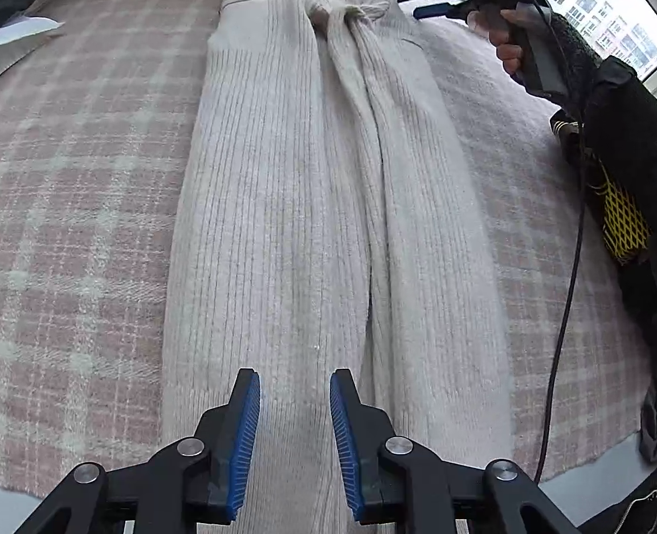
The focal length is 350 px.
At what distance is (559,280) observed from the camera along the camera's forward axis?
0.236 metres

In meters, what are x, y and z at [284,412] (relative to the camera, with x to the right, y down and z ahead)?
(-0.017, 0.057, 0.128)

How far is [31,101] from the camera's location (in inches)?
6.35

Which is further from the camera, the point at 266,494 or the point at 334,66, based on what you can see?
the point at 334,66

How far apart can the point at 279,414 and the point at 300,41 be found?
0.237 metres

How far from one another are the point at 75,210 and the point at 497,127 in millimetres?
336

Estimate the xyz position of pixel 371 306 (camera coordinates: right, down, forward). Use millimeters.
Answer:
(21, 19, 172)

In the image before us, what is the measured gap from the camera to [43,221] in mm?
139

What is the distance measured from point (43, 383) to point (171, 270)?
83 mm

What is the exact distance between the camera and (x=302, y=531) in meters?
0.110

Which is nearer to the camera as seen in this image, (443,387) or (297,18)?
(443,387)

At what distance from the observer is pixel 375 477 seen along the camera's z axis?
6.8 cm

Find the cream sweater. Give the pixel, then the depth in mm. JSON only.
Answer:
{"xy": [301, 198], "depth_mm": 166}

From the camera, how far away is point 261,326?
0.139 metres

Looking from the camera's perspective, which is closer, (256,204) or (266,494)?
(266,494)

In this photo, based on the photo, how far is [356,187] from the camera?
0.644 ft

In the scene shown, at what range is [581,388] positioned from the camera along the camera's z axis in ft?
0.678

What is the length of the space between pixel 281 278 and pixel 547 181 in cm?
28.0
